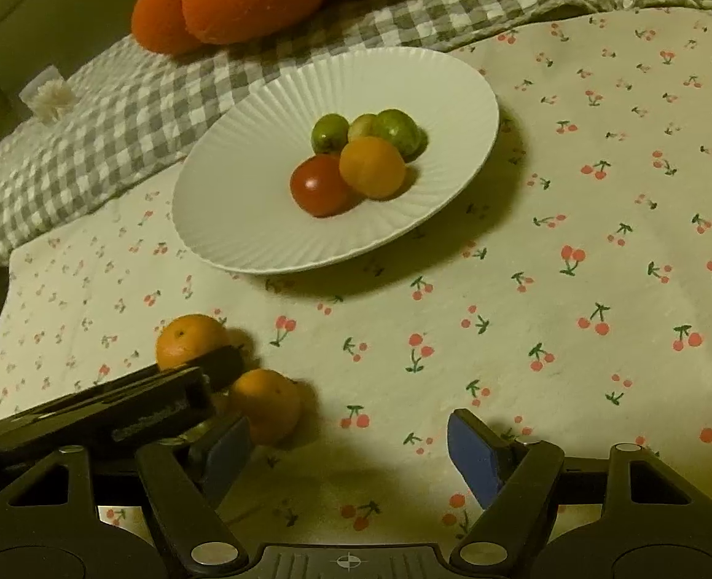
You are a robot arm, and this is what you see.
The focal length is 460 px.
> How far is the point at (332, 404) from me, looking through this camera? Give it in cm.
20.4 cm or so.
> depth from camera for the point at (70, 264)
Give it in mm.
385 mm, roughly.
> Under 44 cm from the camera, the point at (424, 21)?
yes
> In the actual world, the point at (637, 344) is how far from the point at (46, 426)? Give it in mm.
Approximately 223 mm.
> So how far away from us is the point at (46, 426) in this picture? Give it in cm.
Close to 11.8 cm.
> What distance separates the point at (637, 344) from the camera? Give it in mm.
That's 164 mm.
